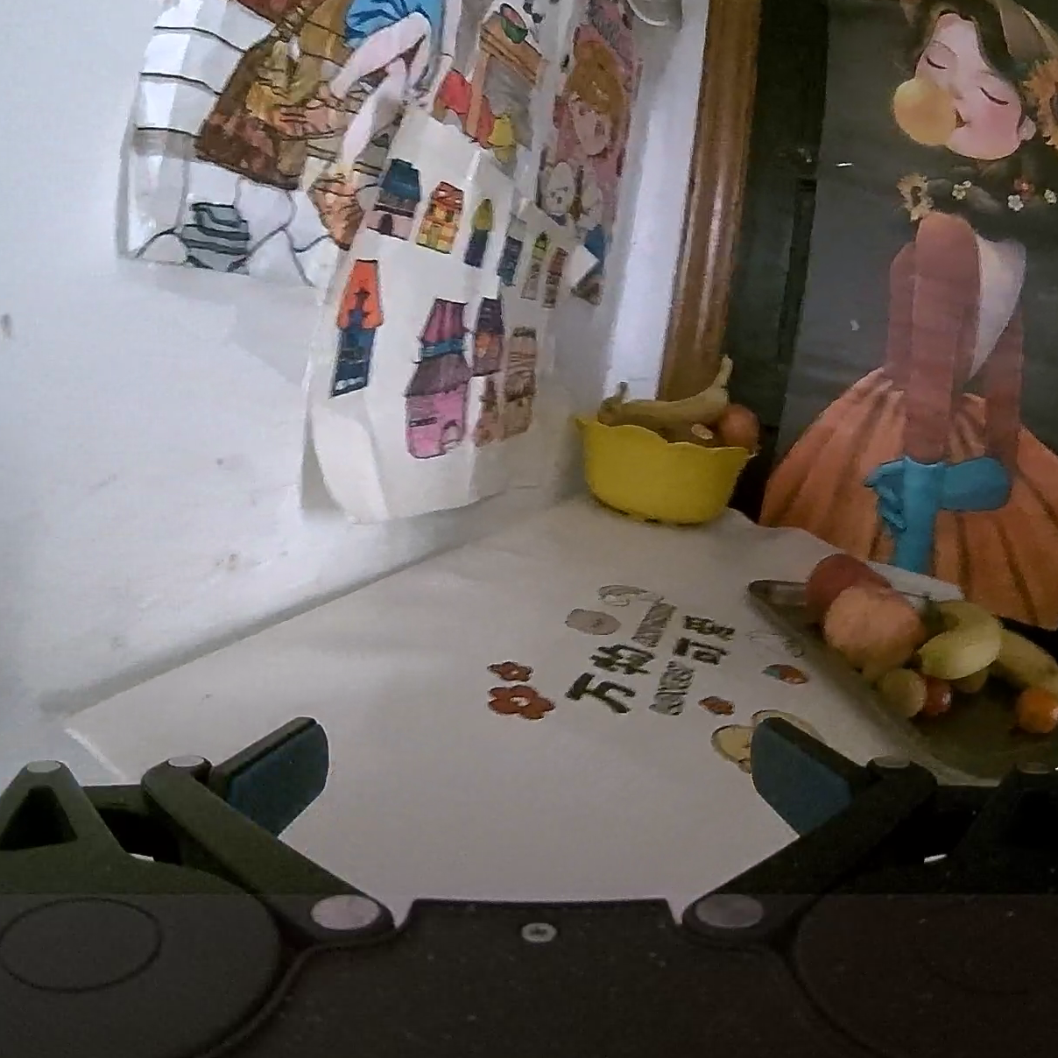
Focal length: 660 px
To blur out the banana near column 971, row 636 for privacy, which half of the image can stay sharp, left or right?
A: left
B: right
A
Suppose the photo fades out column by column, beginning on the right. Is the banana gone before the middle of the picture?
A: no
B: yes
B
